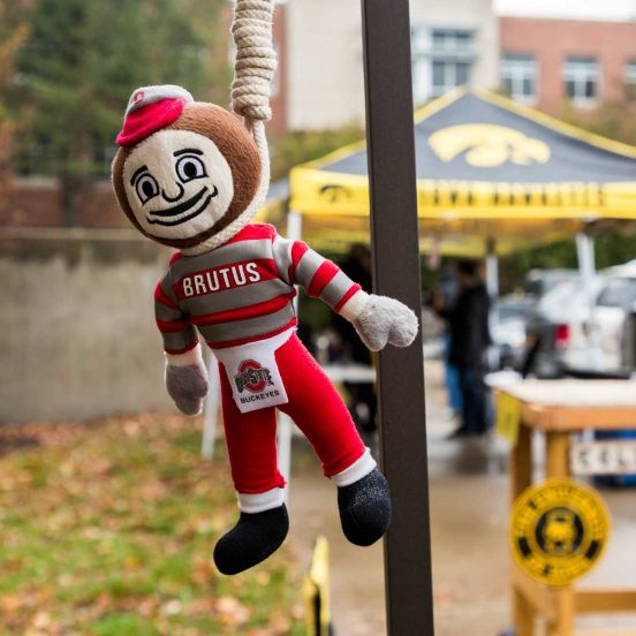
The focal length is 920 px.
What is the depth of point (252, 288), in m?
0.659
